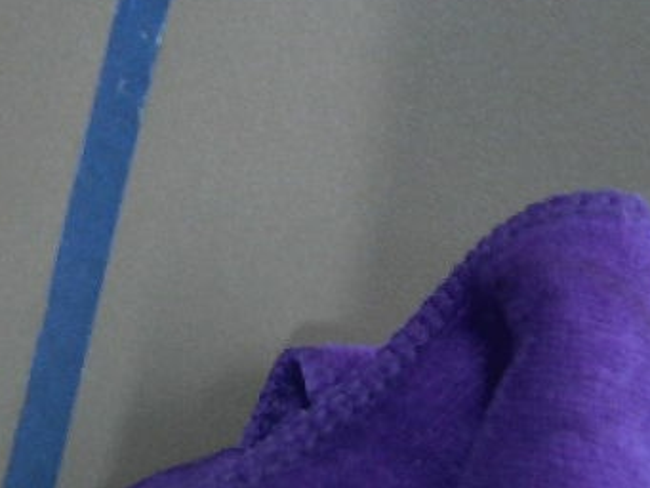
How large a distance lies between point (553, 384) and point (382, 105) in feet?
0.242

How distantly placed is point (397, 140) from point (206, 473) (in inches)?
2.85

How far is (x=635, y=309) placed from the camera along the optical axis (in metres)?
0.124

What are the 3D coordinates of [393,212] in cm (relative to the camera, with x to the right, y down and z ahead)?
(1.3, -0.6, 17.2)

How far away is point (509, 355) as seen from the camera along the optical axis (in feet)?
0.438

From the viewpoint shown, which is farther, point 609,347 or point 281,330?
point 281,330

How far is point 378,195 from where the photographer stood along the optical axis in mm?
172

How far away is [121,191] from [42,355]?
0.117ft

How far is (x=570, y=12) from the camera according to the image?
17.2 cm

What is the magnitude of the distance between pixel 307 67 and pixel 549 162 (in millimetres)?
51

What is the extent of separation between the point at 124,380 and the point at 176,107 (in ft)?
0.178

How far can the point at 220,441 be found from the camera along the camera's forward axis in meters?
0.172

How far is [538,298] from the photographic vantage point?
126mm

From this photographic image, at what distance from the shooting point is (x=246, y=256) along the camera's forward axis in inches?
6.81

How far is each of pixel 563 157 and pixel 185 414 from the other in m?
0.089

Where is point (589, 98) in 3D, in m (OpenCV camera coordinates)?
(0.051, -0.028, 0.171)

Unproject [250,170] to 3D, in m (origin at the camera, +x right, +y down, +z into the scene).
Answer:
(-0.014, -0.014, 0.174)

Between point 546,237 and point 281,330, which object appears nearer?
point 546,237

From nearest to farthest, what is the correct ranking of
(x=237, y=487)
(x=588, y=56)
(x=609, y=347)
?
(x=609, y=347), (x=237, y=487), (x=588, y=56)

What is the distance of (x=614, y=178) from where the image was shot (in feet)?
0.558

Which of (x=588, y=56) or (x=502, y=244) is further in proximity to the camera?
(x=588, y=56)

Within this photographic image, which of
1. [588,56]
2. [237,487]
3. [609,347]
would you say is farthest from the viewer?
[588,56]

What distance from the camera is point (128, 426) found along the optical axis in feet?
0.566
